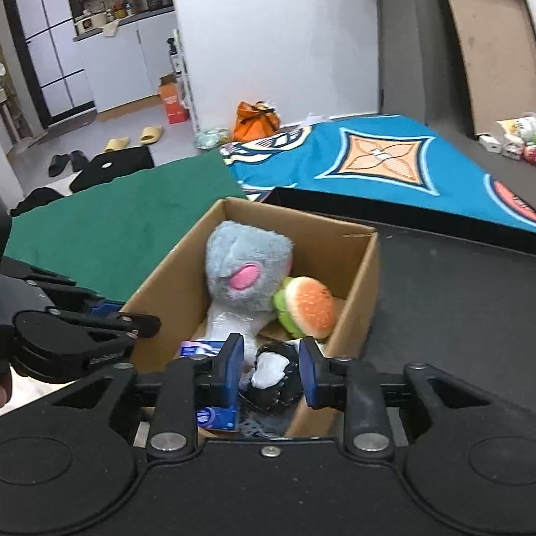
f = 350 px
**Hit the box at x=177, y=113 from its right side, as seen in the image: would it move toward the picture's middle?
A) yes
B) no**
B

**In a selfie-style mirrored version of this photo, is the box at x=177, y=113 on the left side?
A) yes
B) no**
B

